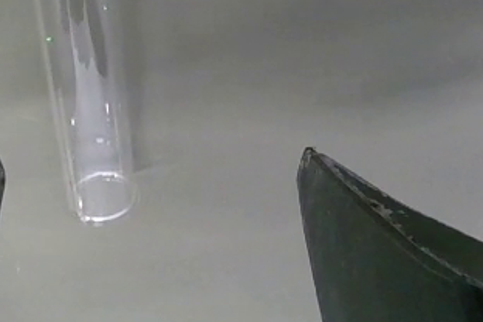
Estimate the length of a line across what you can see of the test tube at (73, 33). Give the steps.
Physical size ≈ 2.1 cm
Edges: (41, 38), (118, 28)
Size in the image = √((118 − 41)² + (38 − 28)²) = 78 px
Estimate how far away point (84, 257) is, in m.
0.210
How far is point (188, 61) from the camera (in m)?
0.162
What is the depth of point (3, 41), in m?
0.162
